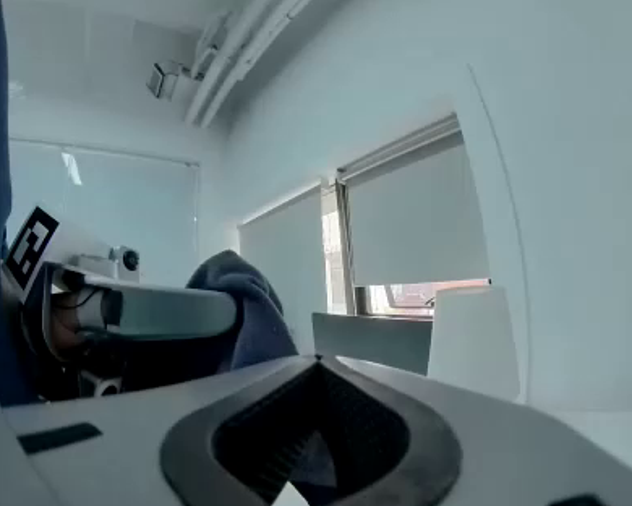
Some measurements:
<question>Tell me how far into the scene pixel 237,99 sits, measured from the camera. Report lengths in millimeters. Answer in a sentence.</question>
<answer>The camera is separated from pixel 237,99 by 2125 millimeters.</answer>
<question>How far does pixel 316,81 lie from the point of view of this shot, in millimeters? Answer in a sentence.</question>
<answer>From where the picture was taken, pixel 316,81 is about 1243 millimeters away.</answer>
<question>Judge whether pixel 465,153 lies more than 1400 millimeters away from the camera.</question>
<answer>no</answer>
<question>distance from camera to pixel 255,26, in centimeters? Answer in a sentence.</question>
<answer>Relative to the camera, pixel 255,26 sits at a depth of 127.3 centimeters.</answer>
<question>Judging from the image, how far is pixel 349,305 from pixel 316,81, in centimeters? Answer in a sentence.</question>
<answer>The Euclidean distance from pixel 349,305 to pixel 316,81 measures 130.3 centimeters.</answer>
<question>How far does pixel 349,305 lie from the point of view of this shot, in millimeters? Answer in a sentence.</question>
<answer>Looking through the camera, pixel 349,305 is about 1335 millimeters away.</answer>
